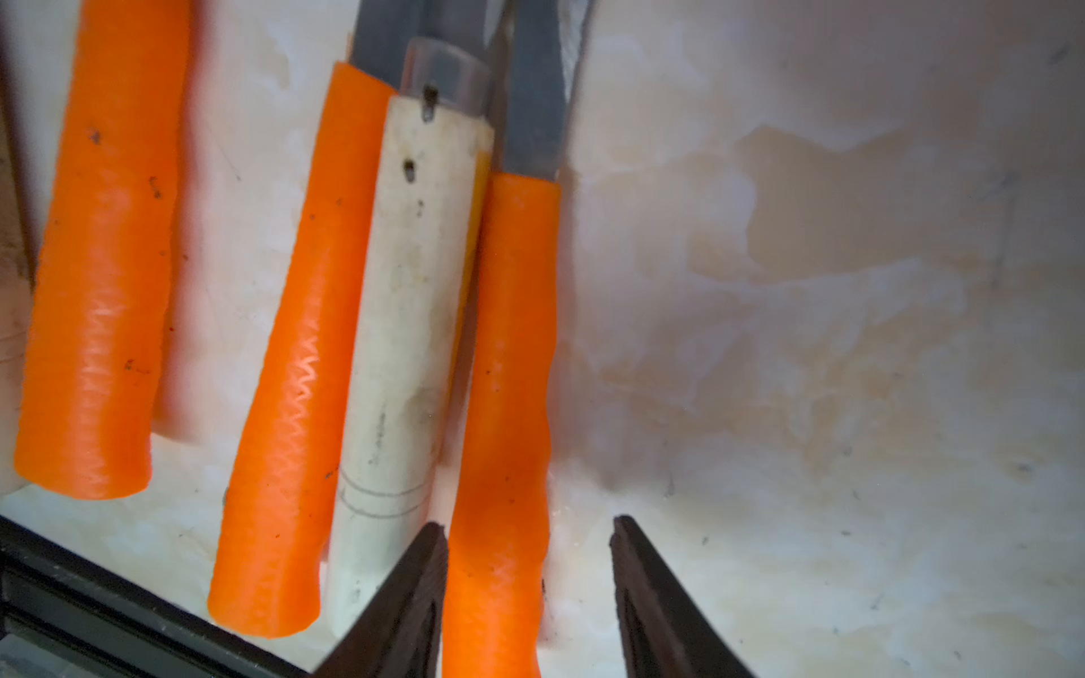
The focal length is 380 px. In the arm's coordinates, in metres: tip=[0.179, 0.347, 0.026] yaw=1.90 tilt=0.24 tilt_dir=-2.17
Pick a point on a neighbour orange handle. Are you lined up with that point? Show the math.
Neighbour orange handle: at (499, 538)
Where the gripper would land: (533, 541)
Offset right in the picture ≈ -0.009 m
Offset up in the picture ≈ 0.002 m
Picture right, in the arm's axes = (cos(yaw), sin(yaw)) = (cos(1.90), sin(1.90)) = (-0.323, 0.946)
Picture up, in the arm's axes = (-sin(yaw), cos(yaw)) = (-0.946, -0.323)
Move = offset right × picture right + offset up × picture up = -0.009 × (-0.323, 0.946) + 0.002 × (-0.946, -0.323) = (0.001, -0.009) m
New position = tip + move = (0.179, 0.347) + (0.001, -0.009) = (0.180, 0.338) m
Length of the move = √(0.001² + (-0.009)²) = 0.009 m
Lined up (within 0.02 m)? 0.009 < 0.02, so yes
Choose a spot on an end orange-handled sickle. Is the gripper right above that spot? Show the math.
End orange-handled sickle: at (280, 498)
Where the gripper would land: (533, 541)
Offset right in the picture ≈ -0.065 m
Offset up in the picture ≈ 0.007 m
Picture right, in the arm's axes = (cos(yaw), sin(yaw)) = (cos(1.90), sin(1.90)) = (-0.323, 0.946)
Picture up, in the arm's axes = (-sin(yaw), cos(yaw)) = (-0.946, -0.323)
Move = offset right × picture right + offset up × picture up = -0.065 × (-0.323, 0.946) + 0.007 × (-0.946, -0.323) = (0.014, -0.064) m
New position = tip + move = (0.179, 0.347) + (0.014, -0.064) = (0.193, 0.283) m
Length of the move = √(0.014² + (-0.064)²) = 0.066 m
Lined up (within 0.02 m)? 0.066 ≥ 0.02, so no
